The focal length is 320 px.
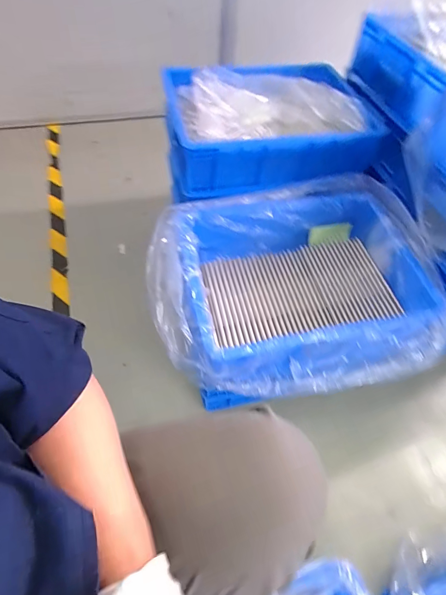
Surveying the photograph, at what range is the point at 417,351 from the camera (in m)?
0.53

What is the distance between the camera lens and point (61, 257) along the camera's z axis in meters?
0.92

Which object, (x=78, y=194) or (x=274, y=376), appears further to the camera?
(x=78, y=194)

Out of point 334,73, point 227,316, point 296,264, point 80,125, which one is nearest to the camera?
point 227,316

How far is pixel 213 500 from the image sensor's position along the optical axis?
29.8cm

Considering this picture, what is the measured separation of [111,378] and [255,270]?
42.6 centimetres

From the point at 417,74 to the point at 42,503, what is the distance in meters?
0.81

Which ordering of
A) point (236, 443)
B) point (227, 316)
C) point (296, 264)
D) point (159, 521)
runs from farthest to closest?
point (296, 264) > point (227, 316) > point (236, 443) > point (159, 521)

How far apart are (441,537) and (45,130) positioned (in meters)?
1.73

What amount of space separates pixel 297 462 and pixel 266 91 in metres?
0.73

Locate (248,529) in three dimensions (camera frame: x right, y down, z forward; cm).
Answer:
(2.3, 20.4, 28.6)

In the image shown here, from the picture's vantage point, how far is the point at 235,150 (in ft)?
1.98

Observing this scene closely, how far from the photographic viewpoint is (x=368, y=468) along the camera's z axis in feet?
2.29

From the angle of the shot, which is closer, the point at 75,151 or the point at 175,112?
the point at 175,112

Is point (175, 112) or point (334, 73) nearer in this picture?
point (175, 112)

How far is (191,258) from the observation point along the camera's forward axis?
553 millimetres

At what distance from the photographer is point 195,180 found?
2.099 feet

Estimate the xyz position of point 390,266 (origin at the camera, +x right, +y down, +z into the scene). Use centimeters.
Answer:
(32.6, -6.0, 63.1)

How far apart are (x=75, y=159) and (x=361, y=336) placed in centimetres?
119.4

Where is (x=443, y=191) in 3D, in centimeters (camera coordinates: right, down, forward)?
(35.9, -17.3, 52.8)

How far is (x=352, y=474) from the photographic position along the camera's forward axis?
69.9 cm

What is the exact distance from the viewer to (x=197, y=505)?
295 millimetres

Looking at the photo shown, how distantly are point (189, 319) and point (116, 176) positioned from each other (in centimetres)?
101.1
